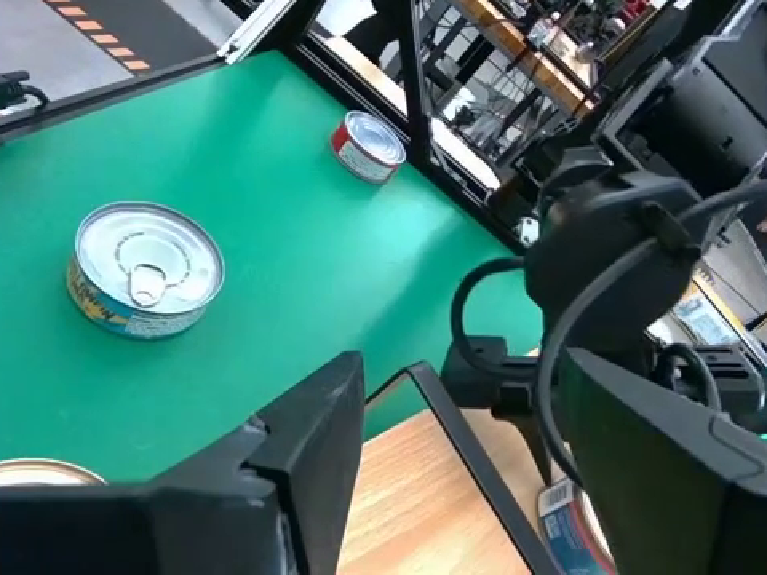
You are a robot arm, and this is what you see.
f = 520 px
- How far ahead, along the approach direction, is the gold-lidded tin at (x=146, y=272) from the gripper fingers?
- About 20.5cm
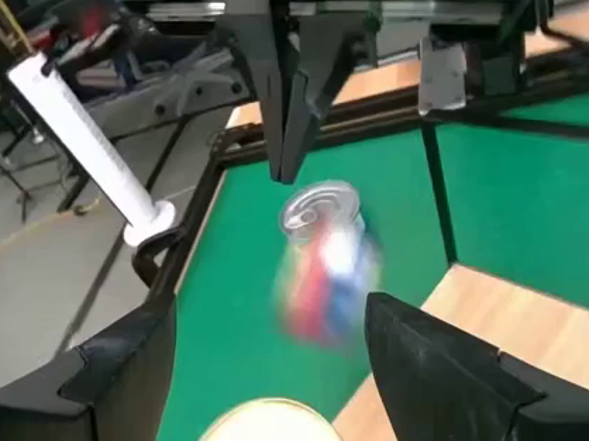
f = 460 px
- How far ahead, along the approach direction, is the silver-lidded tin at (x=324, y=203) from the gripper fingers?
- About 35.7cm
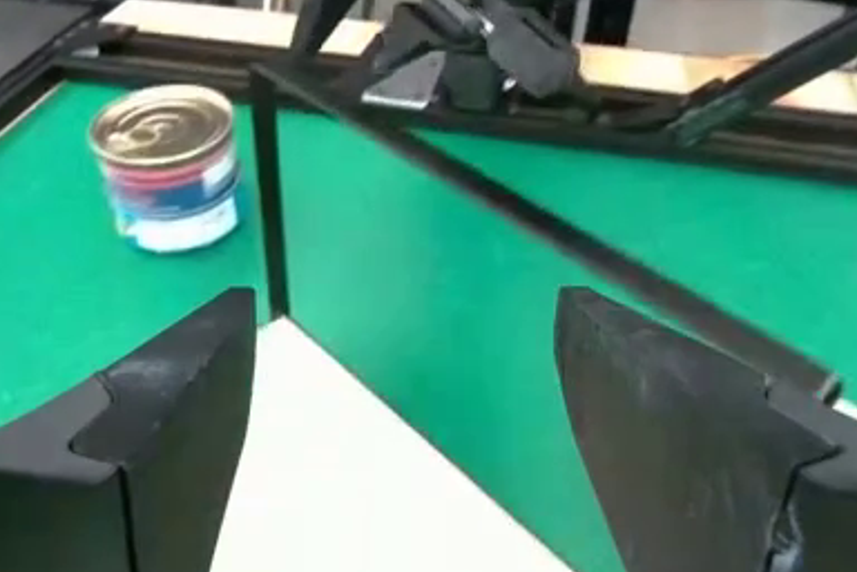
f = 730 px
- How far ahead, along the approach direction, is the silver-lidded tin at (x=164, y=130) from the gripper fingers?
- About 31.8cm
